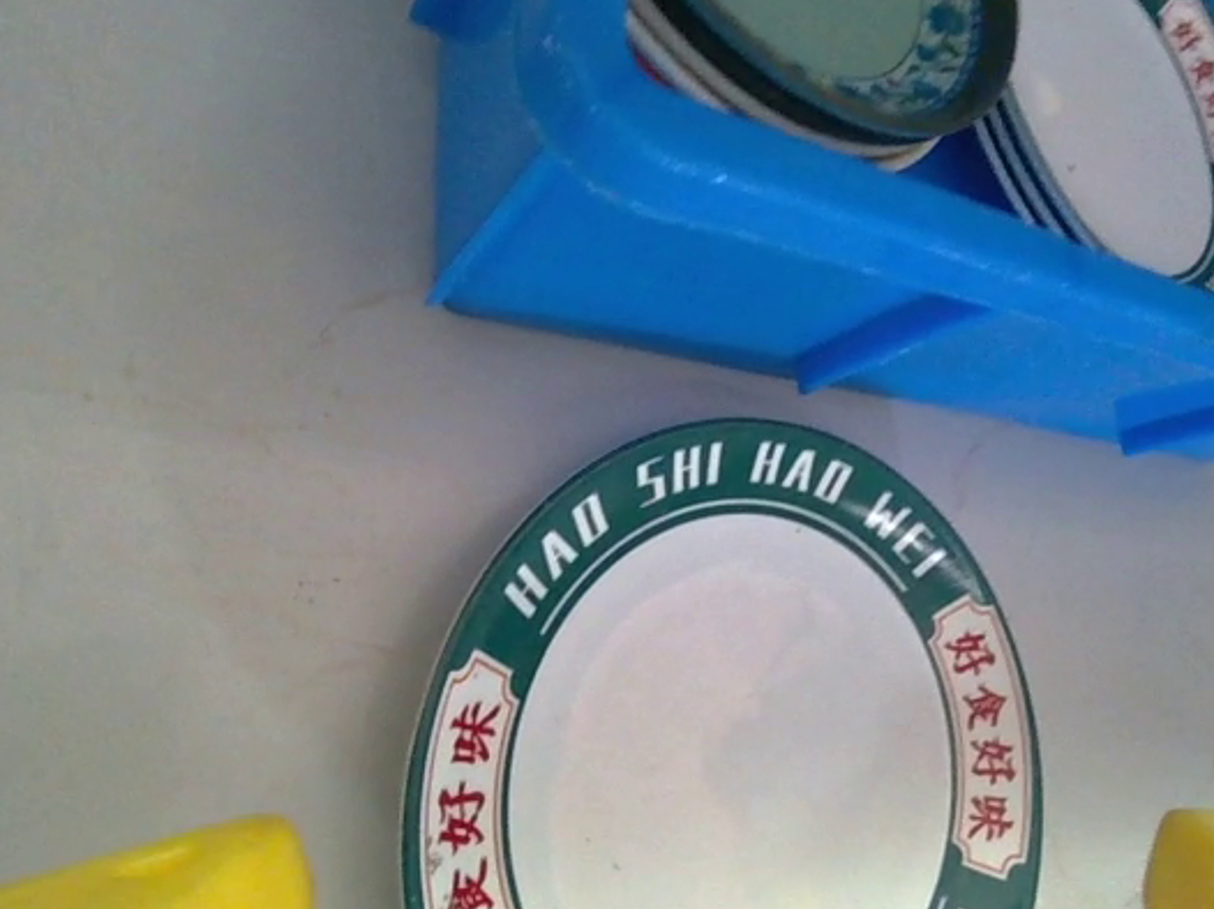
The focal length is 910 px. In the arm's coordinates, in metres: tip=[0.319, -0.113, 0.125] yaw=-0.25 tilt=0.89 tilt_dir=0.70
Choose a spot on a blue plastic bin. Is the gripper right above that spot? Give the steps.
Blue plastic bin: at (896, 248)
Spot straight below the gripper: (439, 808)
Error right in the picture ≈ 0.043 m
Error up in the picture ≈ 0.089 m
Picture right, in the arm's axes = (cos(yaw), sin(yaw)) = (cos(-0.25), sin(-0.25)) = (0.969, -0.247)
Picture up, in the arm's axes = (-sin(yaw), cos(yaw)) = (0.247, 0.969)
Move = error right × picture right + error up × picture up = 0.043 × (0.969, -0.247) + 0.089 × (0.247, 0.969) = (0.064, 0.076) m
Goal = tip + move = (0.319, -0.113) + (0.064, 0.076) = (0.383, -0.037) m
Distance to move = √(0.064² + 0.076²) = 0.099 m
Lined up (within 0.02 m)? 0.099 ≥ 0.02, so no
